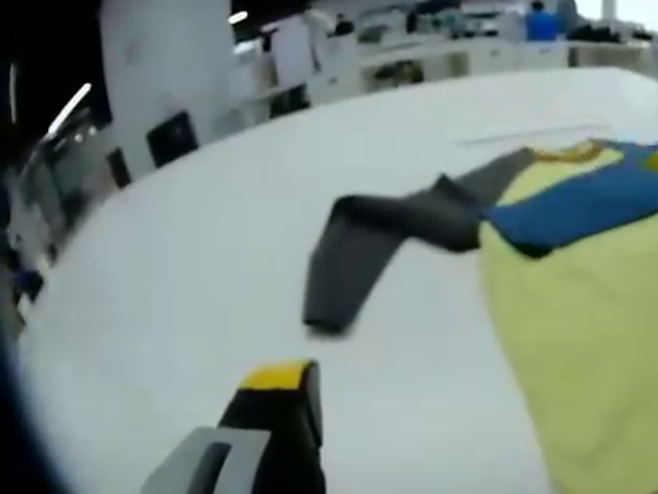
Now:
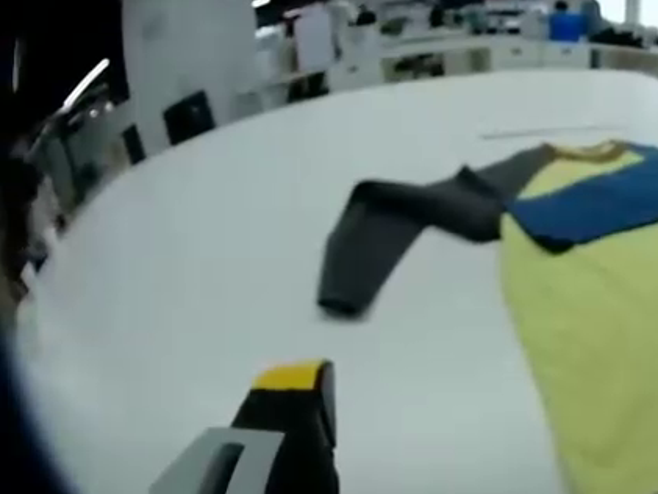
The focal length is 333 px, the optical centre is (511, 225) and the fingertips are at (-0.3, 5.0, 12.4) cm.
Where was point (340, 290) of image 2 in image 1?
[324, 308]
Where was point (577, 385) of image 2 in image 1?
[563, 390]
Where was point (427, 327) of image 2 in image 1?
[411, 340]
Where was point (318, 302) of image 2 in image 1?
[302, 321]
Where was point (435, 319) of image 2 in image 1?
[418, 332]
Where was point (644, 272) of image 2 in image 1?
[627, 272]
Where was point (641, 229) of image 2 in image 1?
[622, 227]
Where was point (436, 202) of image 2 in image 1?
[416, 213]
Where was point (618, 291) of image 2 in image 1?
[600, 293]
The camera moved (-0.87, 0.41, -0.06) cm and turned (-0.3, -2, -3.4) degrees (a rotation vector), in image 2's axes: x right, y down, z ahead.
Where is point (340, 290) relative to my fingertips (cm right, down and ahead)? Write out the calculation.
Same point in image 1: (324, 308)
Lens distortion: too large to triangulate
Depth by eye ≈ 24.2 cm
Right of the camera ≈ -13.8 cm
Down from the camera ≈ 5.3 cm
From the fingertips = (right, down, depth) − fingertips = (-13.8, 5.3, 24.2) − (-0.3, 5.0, 12.4) = (-13.5, 0.3, 11.8) cm
Between the fingers? no
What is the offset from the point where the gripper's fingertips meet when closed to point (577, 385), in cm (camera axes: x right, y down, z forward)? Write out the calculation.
Same point in image 1: (563, 390)
Lens distortion: too large to triangulate
Depth by eye ≈ 19.0 cm
Right of the camera ≈ 4.2 cm
Down from the camera ≈ 10.1 cm
From the fingertips = (right, down, depth) − fingertips = (4.2, 10.1, 19.0) − (-0.3, 5.0, 12.4) = (4.5, 5.1, 6.6) cm
Between the fingers? no
